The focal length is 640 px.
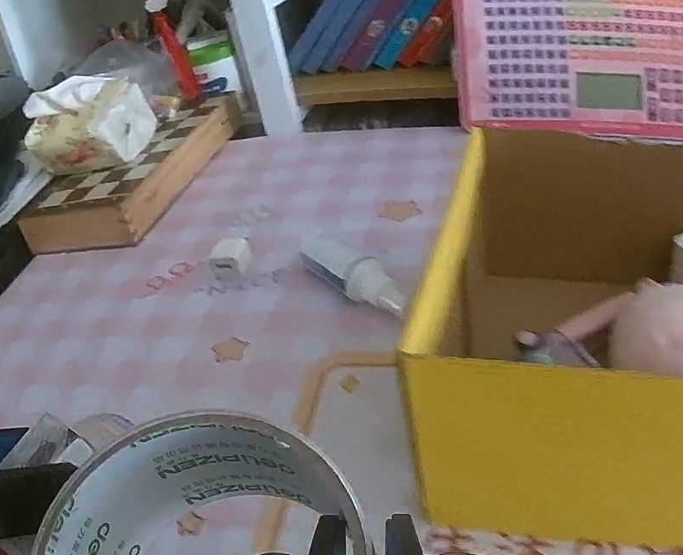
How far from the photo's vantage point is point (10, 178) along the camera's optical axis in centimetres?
68.1

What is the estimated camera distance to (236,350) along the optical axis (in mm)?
447

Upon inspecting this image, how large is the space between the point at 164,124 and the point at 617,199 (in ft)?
1.78

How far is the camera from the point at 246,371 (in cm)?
42.6

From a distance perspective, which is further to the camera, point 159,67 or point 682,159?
point 159,67

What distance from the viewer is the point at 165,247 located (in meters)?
0.59

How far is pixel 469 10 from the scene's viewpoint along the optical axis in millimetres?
639

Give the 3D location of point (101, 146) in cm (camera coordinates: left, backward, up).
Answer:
(24.8, -62.7, 14.3)

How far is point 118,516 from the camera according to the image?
13.6cm

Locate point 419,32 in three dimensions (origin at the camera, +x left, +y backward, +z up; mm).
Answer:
(-91, -731, 299)

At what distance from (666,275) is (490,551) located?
0.24 m

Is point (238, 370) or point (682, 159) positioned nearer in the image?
point (682, 159)

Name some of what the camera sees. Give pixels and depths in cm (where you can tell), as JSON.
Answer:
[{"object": "clear tape roll", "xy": [201, 493]}, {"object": "yellow box", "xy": [664, 446], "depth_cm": 22.2}]

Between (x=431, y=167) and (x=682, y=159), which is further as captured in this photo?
(x=431, y=167)

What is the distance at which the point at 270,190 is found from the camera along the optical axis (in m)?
0.64

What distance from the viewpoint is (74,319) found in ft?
1.72

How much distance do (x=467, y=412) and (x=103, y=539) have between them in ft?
0.50

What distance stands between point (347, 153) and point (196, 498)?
569 mm
